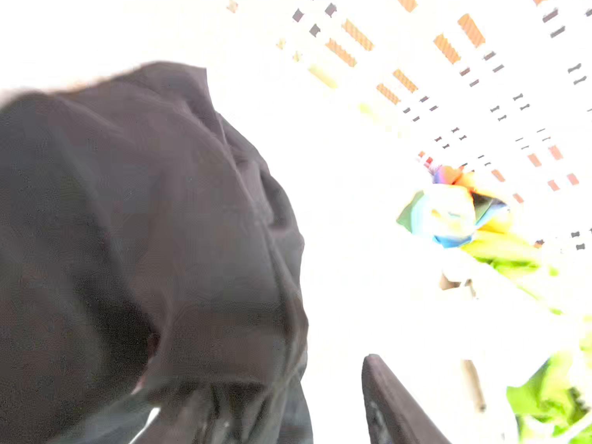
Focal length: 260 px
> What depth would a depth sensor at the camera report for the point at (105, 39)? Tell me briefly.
That's 22.7 cm.
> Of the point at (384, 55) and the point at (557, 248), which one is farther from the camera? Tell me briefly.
I think the point at (557, 248).
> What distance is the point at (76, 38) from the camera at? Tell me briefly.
About 21.3 cm.
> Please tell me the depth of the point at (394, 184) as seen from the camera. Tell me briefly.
Maybe 45.1 cm.
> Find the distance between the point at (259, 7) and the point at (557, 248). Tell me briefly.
About 83.8 cm apart.
